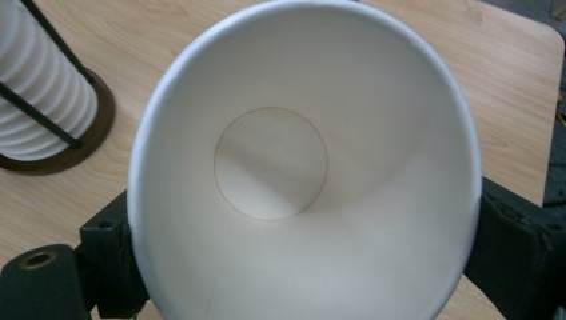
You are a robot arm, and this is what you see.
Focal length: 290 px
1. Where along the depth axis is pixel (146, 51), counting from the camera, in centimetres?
approx. 28.7 cm
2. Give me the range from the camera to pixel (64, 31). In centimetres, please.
approx. 29.2 cm
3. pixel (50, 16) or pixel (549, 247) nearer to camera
pixel (549, 247)
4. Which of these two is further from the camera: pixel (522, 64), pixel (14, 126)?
pixel (522, 64)
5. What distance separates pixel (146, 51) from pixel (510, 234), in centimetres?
approx. 31.6 cm
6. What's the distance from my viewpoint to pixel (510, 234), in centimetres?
approx. 6.3 cm
